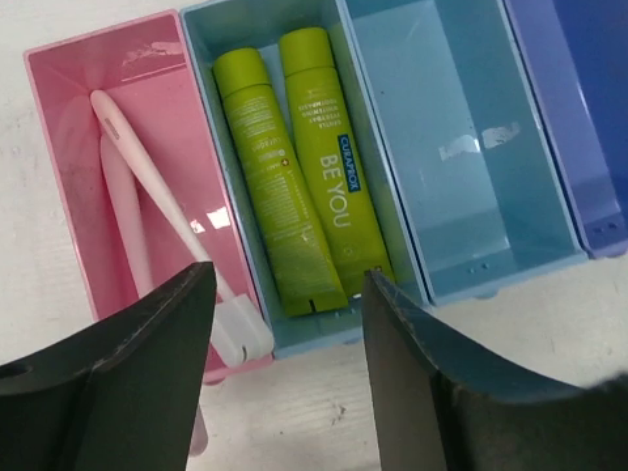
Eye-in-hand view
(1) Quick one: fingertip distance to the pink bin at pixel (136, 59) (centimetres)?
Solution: Approximately 17.7 cm.
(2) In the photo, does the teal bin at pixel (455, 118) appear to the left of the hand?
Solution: nope
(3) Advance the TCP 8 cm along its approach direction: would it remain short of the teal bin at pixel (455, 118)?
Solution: yep
